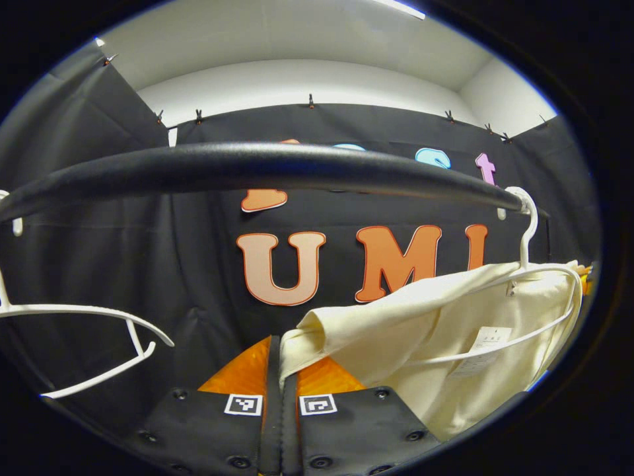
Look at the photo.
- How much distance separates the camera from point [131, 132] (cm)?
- 48.3 centimeters
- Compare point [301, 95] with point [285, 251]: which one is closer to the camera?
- Point [285, 251]
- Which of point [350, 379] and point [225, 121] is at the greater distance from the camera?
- Point [225, 121]
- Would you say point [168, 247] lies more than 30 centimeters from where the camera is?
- Yes
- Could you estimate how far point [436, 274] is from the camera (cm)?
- 72.5 centimeters
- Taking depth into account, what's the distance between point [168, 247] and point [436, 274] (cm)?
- 105.1 centimeters
